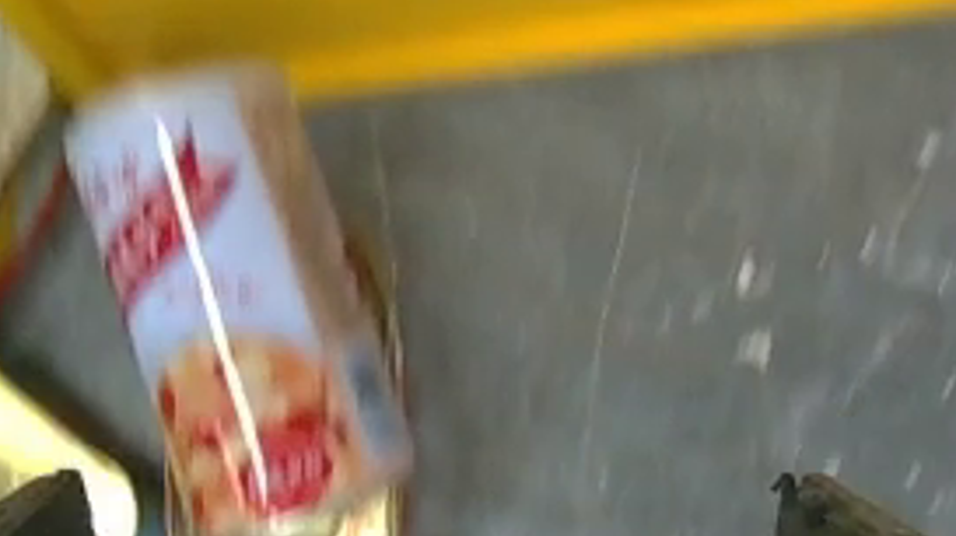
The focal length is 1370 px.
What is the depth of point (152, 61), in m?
0.43
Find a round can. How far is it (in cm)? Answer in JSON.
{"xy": [190, 166], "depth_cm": 35.4}
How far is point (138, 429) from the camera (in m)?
0.46
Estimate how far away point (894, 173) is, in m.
0.46
